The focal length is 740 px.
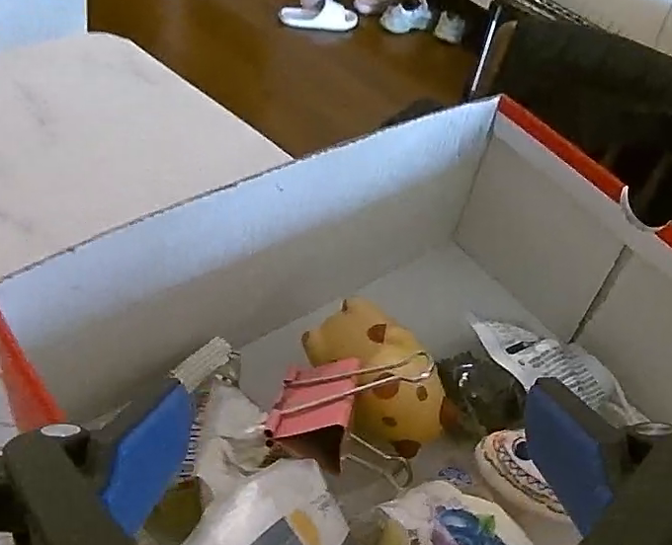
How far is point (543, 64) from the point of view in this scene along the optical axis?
656mm

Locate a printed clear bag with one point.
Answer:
(555, 362)

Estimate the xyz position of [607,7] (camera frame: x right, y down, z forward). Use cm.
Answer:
(70.2, -68.1, 174.9)

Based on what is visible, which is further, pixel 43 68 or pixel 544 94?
pixel 544 94

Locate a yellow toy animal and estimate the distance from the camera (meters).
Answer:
(378, 367), 0.313 meters

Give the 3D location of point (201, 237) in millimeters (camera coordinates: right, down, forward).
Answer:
(-54, -14, 296)

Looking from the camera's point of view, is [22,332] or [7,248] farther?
[7,248]

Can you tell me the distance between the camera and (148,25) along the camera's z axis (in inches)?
80.90

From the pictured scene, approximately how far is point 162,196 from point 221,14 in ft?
6.19

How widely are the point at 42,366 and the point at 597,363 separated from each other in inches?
10.51

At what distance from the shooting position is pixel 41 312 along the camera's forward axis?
0.26 metres

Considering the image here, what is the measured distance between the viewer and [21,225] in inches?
15.96

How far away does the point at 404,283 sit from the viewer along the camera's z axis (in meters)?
0.42

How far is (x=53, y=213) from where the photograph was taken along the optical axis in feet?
1.37

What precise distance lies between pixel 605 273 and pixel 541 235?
0.04 metres

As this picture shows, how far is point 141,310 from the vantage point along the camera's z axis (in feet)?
0.98

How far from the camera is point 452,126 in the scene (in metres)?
0.37

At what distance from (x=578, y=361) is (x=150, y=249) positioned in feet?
0.71

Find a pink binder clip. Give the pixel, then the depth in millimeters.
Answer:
(318, 417), 275 millimeters

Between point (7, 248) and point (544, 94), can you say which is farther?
point (544, 94)
